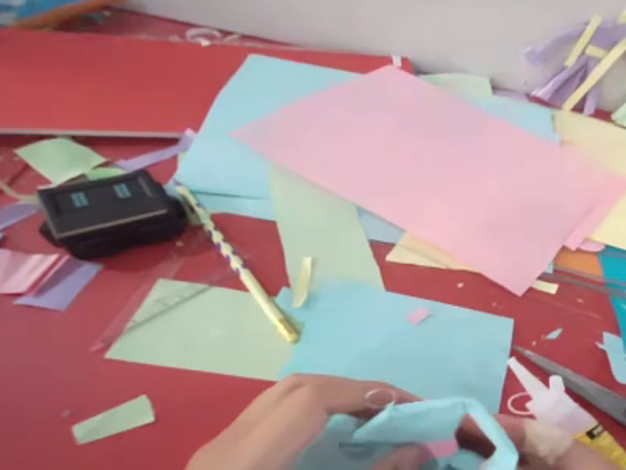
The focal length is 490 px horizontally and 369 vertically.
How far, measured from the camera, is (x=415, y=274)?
333mm

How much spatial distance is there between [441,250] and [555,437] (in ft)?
0.618

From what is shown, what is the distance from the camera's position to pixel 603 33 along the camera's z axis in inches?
16.13

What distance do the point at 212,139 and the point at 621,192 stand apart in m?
0.345

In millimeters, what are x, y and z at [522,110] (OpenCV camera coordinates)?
(211, -169, 465)

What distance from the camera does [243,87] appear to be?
453mm

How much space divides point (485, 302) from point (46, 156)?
34.5 centimetres

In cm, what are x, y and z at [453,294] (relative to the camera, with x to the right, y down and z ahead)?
(9.5, 5.4, 32.0)

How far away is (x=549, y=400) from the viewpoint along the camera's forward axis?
245mm

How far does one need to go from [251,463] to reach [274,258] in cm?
19.5

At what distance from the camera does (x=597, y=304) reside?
31.1 cm

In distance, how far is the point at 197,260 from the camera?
1.139ft

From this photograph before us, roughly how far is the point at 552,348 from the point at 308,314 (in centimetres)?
16.0

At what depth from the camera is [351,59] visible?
49.7 centimetres

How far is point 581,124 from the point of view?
452 millimetres

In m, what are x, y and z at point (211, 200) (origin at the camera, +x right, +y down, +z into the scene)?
(-0.067, -0.032, 0.381)

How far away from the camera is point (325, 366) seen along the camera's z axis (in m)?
0.291

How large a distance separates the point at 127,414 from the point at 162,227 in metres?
0.145
